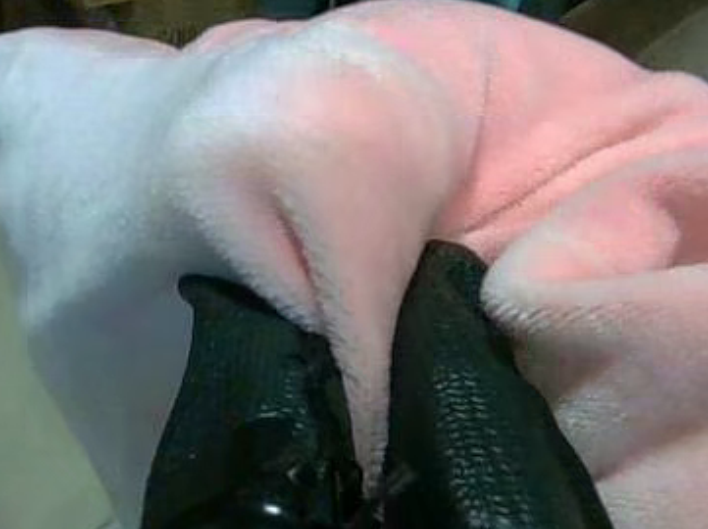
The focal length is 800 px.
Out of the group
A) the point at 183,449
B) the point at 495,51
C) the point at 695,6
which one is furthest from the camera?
the point at 695,6

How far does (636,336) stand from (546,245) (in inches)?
0.57

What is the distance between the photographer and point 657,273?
0.080 m

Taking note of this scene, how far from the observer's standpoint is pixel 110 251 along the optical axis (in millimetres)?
99

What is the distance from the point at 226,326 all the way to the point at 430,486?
0.022 metres

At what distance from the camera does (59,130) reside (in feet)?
0.470

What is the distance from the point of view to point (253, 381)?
65 mm

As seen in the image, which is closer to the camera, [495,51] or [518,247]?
[518,247]

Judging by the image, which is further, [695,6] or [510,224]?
[695,6]

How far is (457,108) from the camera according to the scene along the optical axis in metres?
0.094

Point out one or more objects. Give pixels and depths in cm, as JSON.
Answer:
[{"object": "pink pillow", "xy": [589, 189], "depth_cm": 10.0}]

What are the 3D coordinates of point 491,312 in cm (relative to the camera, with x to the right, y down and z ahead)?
(1.3, 0.4, 7.7)

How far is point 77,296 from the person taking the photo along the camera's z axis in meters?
0.116

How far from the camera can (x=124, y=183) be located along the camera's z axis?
0.095 meters

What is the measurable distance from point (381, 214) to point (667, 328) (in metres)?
0.028

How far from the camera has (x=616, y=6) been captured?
57.3cm

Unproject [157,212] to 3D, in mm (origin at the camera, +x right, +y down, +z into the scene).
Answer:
(-20, -5, 80)
